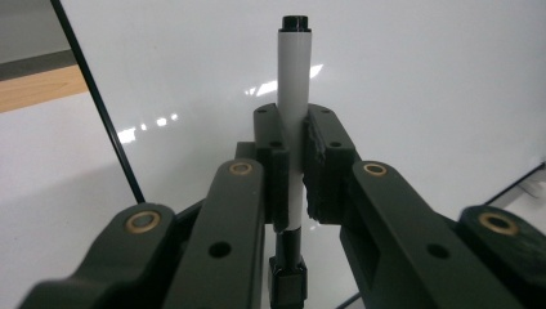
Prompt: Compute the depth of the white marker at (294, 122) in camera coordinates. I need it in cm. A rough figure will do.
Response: 11 centimetres

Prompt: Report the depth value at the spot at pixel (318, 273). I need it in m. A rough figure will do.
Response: 0.15 metres

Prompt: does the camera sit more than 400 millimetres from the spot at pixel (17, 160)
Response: no

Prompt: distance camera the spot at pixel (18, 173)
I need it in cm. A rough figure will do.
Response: 23 centimetres

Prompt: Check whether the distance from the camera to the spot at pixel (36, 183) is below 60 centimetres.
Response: yes

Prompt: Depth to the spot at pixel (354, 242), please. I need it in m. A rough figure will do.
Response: 0.08 metres

